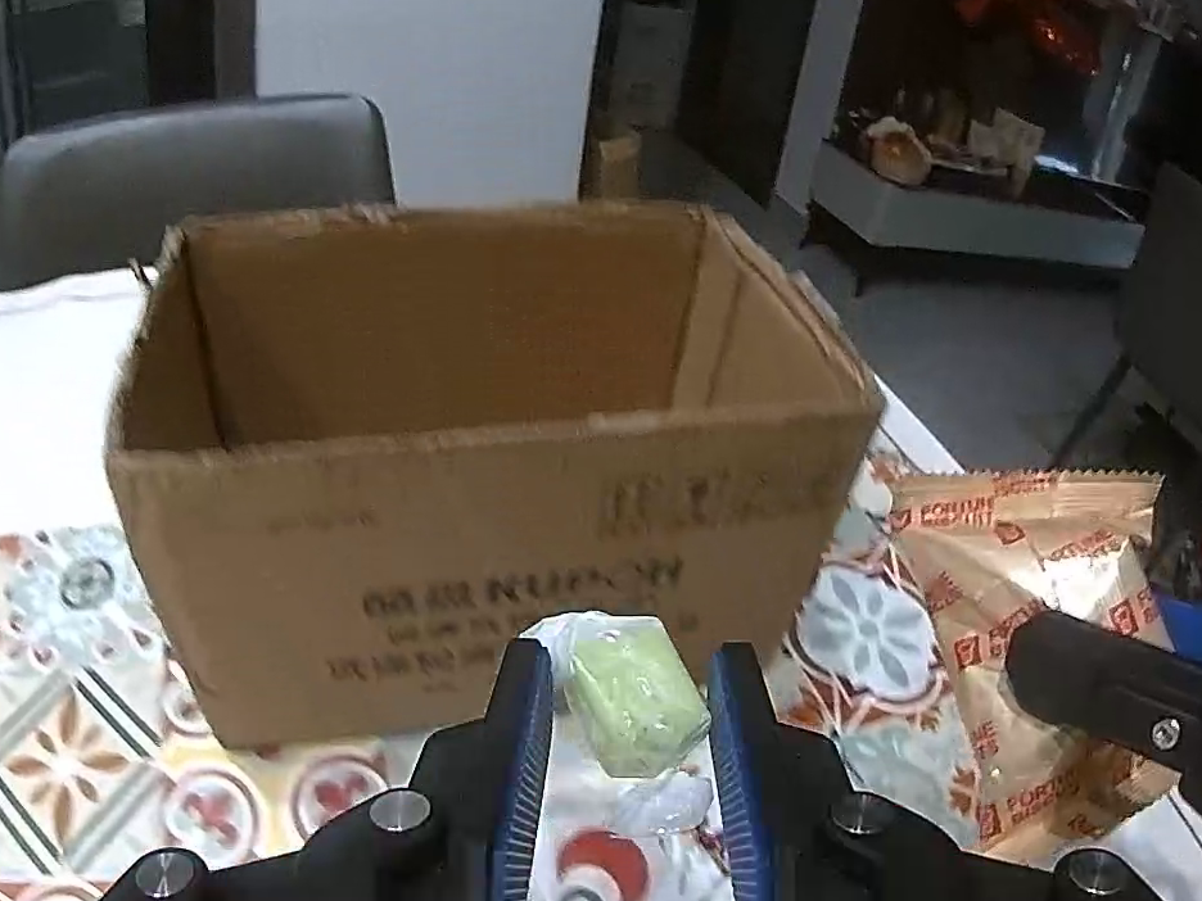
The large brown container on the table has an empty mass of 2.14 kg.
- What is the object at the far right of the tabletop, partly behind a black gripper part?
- It is a shiny, copper-coloured packet with red printing.
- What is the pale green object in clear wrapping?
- It is a small, individually wrapped item that resembles a sweet or snack.
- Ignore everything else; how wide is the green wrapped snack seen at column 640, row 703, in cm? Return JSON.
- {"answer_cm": 2.0}
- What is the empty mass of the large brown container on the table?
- 2.14 kg
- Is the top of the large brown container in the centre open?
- Yes, it is open.
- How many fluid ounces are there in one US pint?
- There are 16 US fluid ounces in one US pint.
